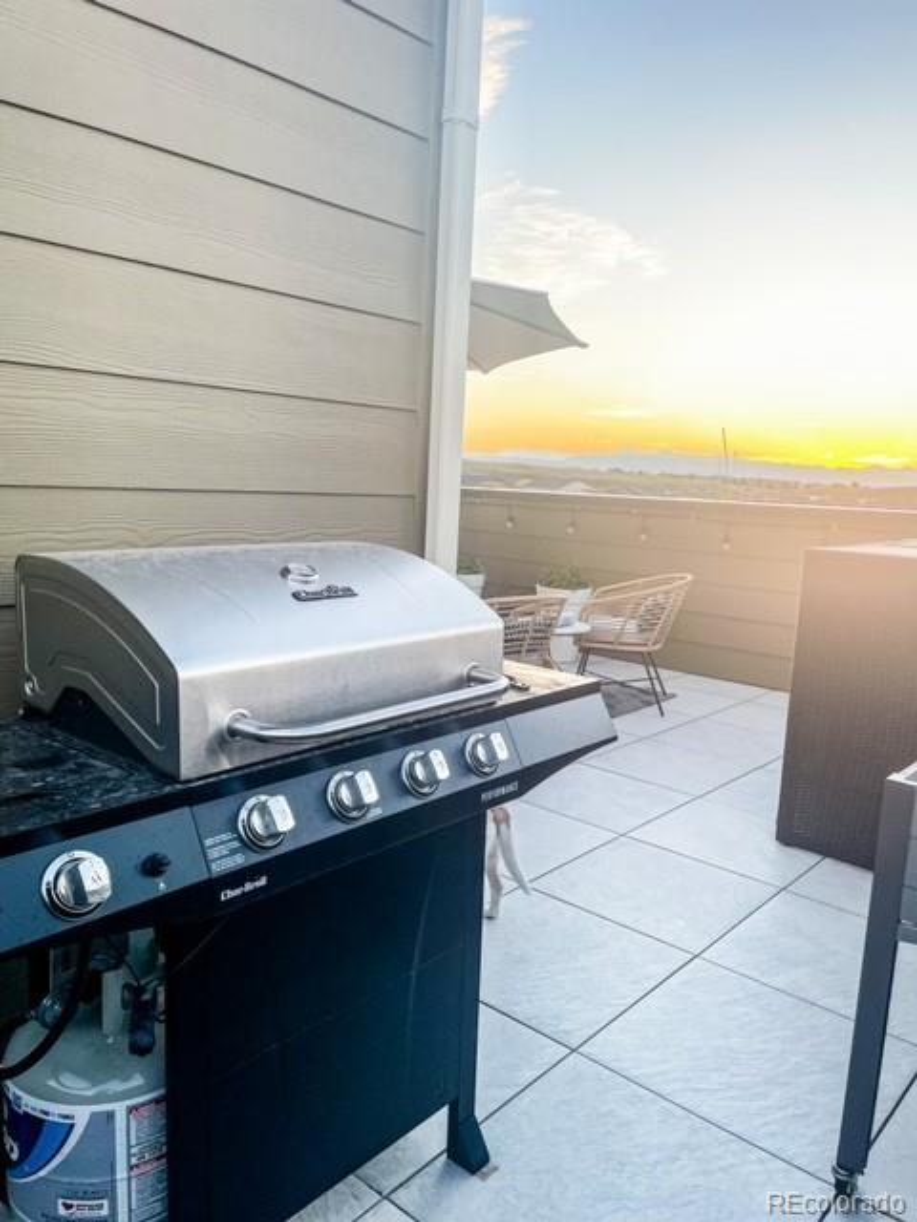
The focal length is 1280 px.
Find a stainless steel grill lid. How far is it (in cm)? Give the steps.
Position in the image: (251, 646)
Opposite edges: (21, 642), (499, 646)
Apparent size = sqrt((499 - 21)**2 + (646 - 642)**2) = 478 px
Physical size ~ 73.5 cm
Distance = focal length * physical size / apparent size = 1280 * 73.5 / 478 = 196.8 cm
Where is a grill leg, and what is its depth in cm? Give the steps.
Position in the image: (461, 1106)
Opposite edges: (465, 1167), (484, 812)
Apparent size = sqrt((484 - 465)**2 + (1167 - 812)**2) = 356 px
Physical size ~ 70.5 cm
Distance = focal length * physical size / apparent size = 1280 * 70.5 / 356 = 253.5 cm
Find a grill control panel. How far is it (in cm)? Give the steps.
Position in the image: (354, 799)
Opposite edges: (201, 844), (514, 749)
Apparent size = sqrt((514 - 201)**2 + (844 - 749)**2) = 327 px
Physical size ~ 49.0 cm
Distance = focal length * physical size / apparent size = 1280 * 49.0 / 327 = 191.8 cm
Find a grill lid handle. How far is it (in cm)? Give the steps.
Position in the image: (377, 716)
Opposite edges: (228, 736), (507, 686)
Apparent size = sqrt((507 - 228)**2 + (736 - 686)**2) = 283 px
Physical size ~ 45.1 cm
Distance = focal length * physical size / apparent size = 1280 * 45.1 / 283 = 204.0 cm
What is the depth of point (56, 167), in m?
2.177
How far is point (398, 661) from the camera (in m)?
2.060
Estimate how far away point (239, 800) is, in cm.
180.4
